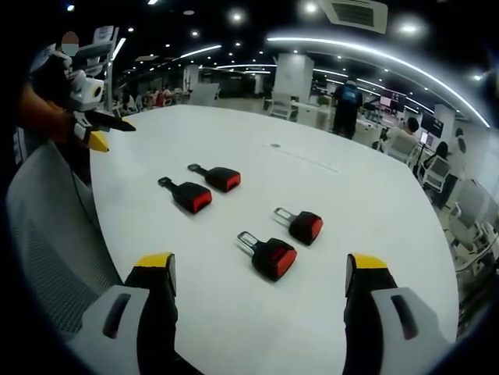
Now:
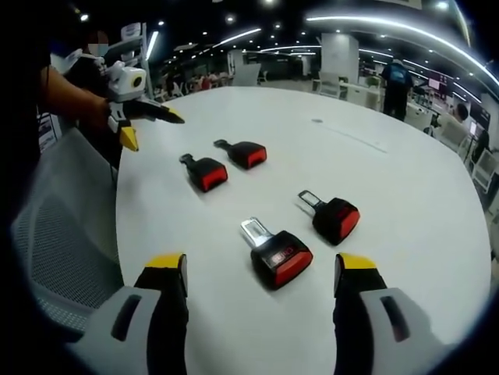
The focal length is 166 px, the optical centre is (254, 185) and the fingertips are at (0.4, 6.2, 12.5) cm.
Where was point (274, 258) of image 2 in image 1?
[273, 256]
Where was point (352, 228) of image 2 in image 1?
[318, 232]
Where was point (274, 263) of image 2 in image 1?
[273, 259]
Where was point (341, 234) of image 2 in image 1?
[312, 237]
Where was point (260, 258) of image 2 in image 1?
[261, 258]
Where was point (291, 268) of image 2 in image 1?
[285, 262]
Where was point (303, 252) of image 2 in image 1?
[291, 250]
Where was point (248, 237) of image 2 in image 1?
[243, 246]
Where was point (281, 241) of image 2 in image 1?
[273, 245]
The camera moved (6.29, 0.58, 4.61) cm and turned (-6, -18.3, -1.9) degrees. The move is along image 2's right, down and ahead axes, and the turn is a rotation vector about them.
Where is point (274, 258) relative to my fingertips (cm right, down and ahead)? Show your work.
In image 1: (273, 256)
Lens distortion: small
Without the rotation = (273, 256) rotated by (6, 18.3, 1.9) degrees = (326, 243)
Shift in x = 326 - 274 = 52 px
Pixels from centre = 326 - 254 = 72 px
Depth = (focal length * move right - pixels from centre * move ahead) / shift = (166 * 6.29 - 72 * 4.61) / 52 = (1044.14 - 331.92) / 52 = 712.22 / 52 = 13.7 cm
Right of the camera ≈ 1.8 cm
Down from the camera ≈ 6.4 cm
Offset = (right, down, depth) - fingertips = (1.8, 6.4, 13.7) - (0.4, 6.2, 12.5) = (1.4, 0.2, 1.2) cm
Between the fingers? maybe
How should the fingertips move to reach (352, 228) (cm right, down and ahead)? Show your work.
In image 1: (318, 232)
Lens distortion: too large to triangulate
Estimated depth ≈ 17.1 cm
Right of the camera ≈ 11.9 cm
Down from the camera ≈ 5.2 cm
Offset = (right, down, depth) - fingertips = (11.9, 5.2, 17.1) - (0.4, 6.2, 12.5) = (11.5, -1.0, 4.6) cm
Between the fingers? no
